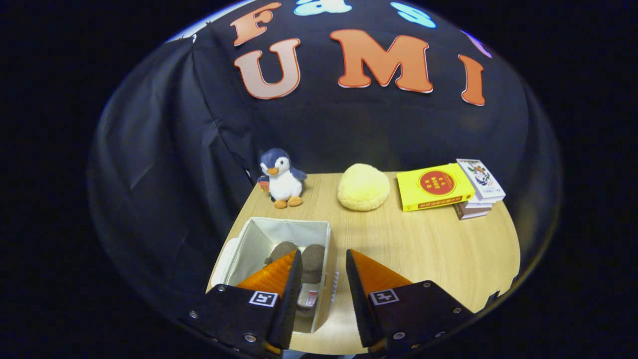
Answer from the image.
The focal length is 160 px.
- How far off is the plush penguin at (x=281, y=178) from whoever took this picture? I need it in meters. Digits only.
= 0.524
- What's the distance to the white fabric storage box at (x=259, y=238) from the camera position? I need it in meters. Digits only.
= 0.360
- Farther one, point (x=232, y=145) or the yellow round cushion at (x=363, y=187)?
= point (x=232, y=145)
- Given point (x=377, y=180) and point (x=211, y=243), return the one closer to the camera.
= point (x=377, y=180)
